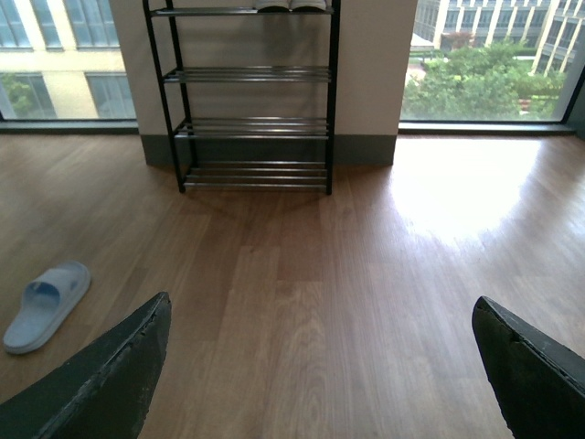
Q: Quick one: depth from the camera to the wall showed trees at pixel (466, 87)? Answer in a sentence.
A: The range from the camera to the wall showed trees at pixel (466, 87) is 160.9cm.
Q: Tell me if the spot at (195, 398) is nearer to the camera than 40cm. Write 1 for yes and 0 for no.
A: 0
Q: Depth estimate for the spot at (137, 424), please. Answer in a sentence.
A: From the viewpoint of this photo, the spot at (137, 424) is 8.2cm away.
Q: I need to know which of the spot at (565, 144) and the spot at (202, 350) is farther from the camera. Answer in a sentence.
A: Of the spot at (565, 144) and the spot at (202, 350), the one sitting further away is the spot at (565, 144).
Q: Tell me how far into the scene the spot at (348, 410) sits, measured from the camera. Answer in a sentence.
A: The spot at (348, 410) lies at roughly 59.5cm from the camera.
